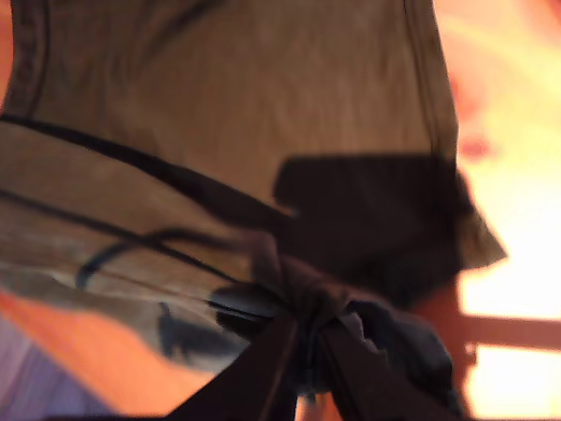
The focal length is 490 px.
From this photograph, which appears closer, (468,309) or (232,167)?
(468,309)

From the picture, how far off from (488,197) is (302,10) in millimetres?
144

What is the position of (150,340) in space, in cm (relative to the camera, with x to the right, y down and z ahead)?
(-7.7, 7.7, 29.2)

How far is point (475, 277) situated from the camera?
23.4 centimetres

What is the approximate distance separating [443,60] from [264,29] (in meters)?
0.102

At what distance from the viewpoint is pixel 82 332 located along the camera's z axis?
12.12 inches

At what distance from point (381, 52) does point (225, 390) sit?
0.713 ft

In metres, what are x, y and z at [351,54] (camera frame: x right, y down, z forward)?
(0.038, -0.085, 0.265)

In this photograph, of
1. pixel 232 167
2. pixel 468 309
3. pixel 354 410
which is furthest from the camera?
pixel 232 167

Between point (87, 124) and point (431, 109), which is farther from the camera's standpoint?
point (87, 124)

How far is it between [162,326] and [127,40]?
17.8cm

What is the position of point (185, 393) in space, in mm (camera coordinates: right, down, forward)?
(-54, 105, 283)

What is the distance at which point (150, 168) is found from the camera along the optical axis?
29.7 centimetres

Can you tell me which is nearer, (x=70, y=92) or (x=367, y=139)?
(x=367, y=139)

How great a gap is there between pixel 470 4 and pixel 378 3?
0.046 m

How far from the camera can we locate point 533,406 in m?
0.221

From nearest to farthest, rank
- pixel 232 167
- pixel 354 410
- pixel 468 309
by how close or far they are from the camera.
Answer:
1. pixel 354 410
2. pixel 468 309
3. pixel 232 167

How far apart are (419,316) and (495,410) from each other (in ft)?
0.179

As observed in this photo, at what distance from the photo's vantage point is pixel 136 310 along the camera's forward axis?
0.294 meters

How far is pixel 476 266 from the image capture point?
0.767 feet

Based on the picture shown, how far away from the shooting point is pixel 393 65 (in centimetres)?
25.6

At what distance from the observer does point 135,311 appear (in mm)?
294

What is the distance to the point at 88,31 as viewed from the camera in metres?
0.321
